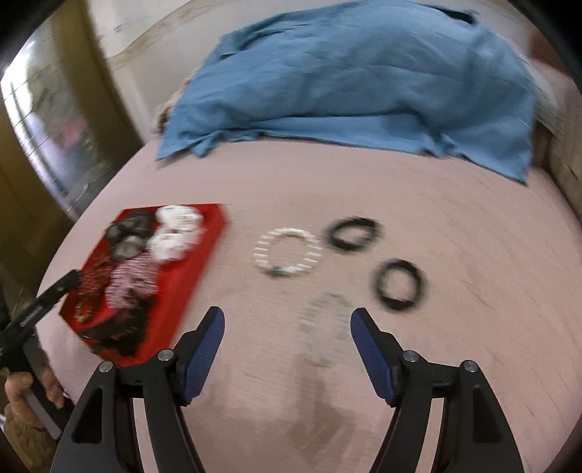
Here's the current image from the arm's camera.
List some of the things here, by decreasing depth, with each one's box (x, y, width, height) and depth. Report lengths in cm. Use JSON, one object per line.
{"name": "black scrunchie", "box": [104, 209, 51, 53], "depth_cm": 27.3}
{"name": "white scrunchie", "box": [156, 205, 47, 26], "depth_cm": 27.0}
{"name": "black hair tie", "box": [328, 217, 52, 34], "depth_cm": 24.7}
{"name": "white pearl bracelet", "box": [254, 228, 68, 49], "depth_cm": 24.2}
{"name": "pink patterned scrunchie", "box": [105, 251, 53, 58], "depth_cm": 21.6}
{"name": "black hair tie", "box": [374, 259, 50, 52], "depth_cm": 21.4}
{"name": "red box", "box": [60, 204, 167, 162], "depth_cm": 20.9}

